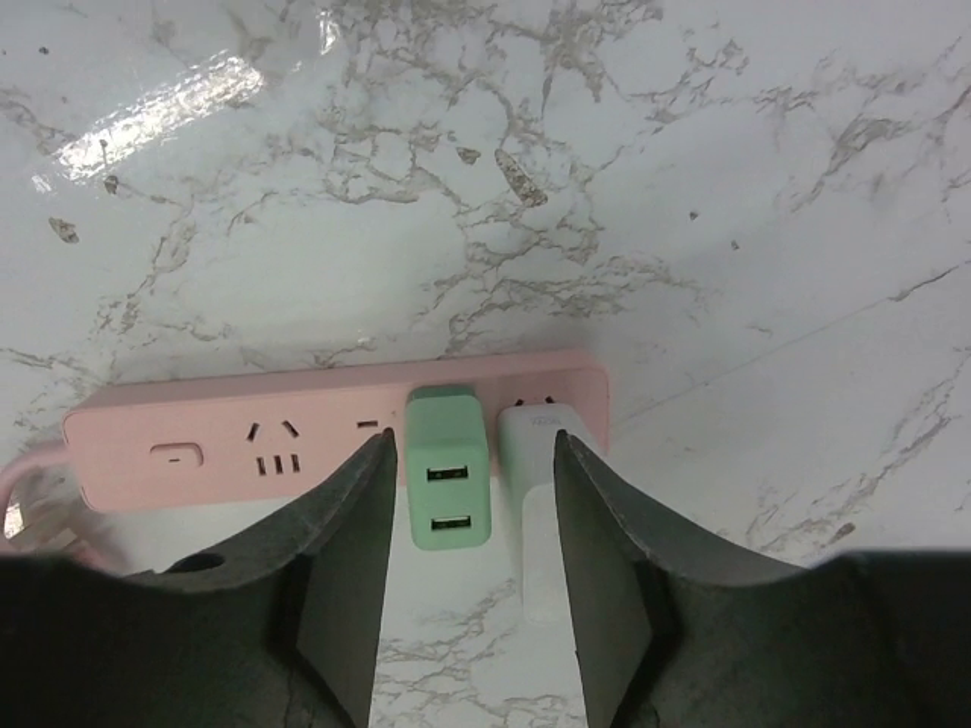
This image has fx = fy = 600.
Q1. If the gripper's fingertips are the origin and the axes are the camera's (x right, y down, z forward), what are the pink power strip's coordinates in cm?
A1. (-8.2, 0.5, 6.9)

